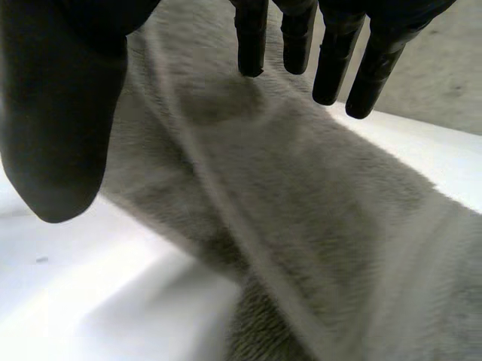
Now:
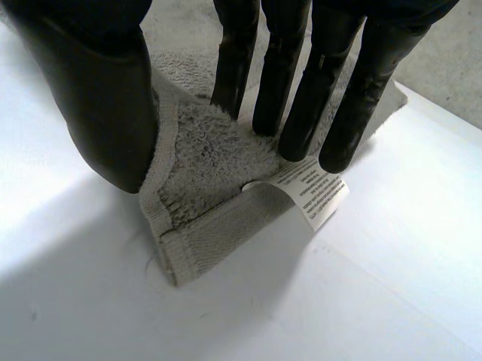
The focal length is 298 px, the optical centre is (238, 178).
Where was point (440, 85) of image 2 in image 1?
out of view
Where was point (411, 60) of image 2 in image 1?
out of view
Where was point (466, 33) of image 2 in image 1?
out of view
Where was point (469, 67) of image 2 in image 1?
out of view
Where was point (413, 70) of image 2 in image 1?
out of view
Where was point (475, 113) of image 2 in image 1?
out of view
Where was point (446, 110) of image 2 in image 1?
out of view
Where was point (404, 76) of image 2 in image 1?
out of view
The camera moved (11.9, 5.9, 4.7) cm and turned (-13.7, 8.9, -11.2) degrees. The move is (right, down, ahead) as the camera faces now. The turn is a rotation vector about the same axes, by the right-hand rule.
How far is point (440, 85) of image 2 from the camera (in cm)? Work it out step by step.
Match in image 1: out of view, so can't triangulate
Depth ≈ 53.9 cm
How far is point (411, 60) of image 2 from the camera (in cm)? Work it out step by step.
Match in image 1: out of view, so can't triangulate
Depth ≈ 54.4 cm
